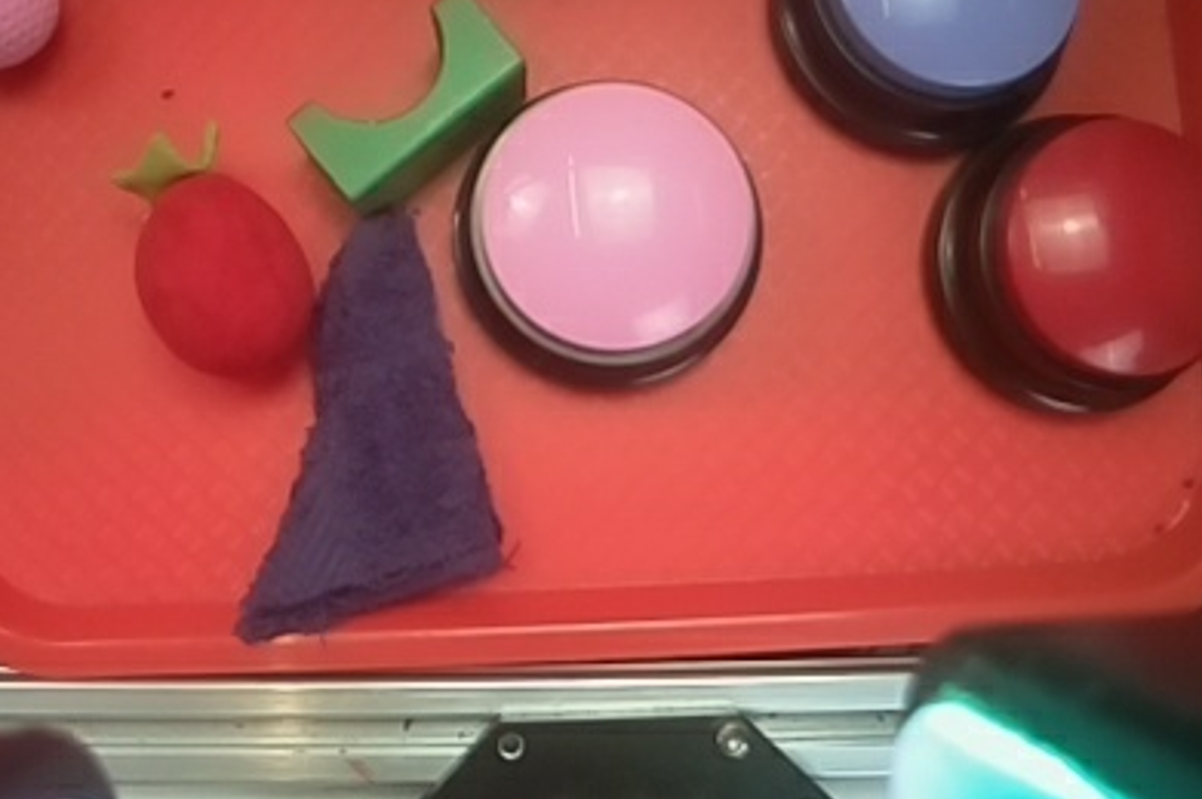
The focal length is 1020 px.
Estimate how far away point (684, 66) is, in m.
0.301
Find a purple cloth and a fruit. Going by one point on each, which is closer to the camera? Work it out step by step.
Purple cloth: pixel (385, 523), depth ≈ 28.1 cm
Fruit: pixel (222, 268), depth ≈ 25.5 cm
Depths: 25.5 < 28.1
Answer: fruit
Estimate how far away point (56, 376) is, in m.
0.294
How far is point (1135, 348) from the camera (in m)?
0.270
